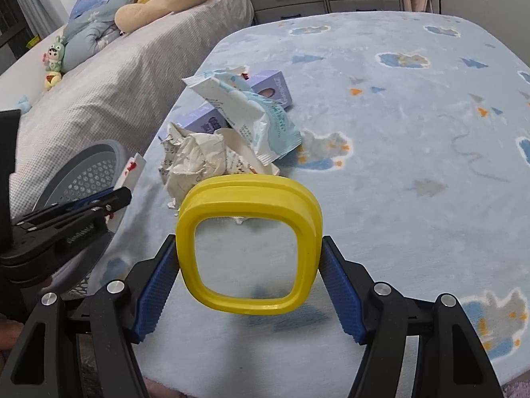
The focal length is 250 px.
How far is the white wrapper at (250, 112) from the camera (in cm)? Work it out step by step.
True size ~ 9.6 cm
Opposite edges: (211, 72), (289, 152)
Size in the image = sqrt((289 - 211)**2 + (152 - 72)**2) = 112 px
Depth = focal length * true size / size in the image = 250 * 9.6 / 112 = 21.4 cm
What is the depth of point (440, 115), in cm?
20.5
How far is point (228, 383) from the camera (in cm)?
12.2
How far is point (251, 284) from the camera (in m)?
0.168
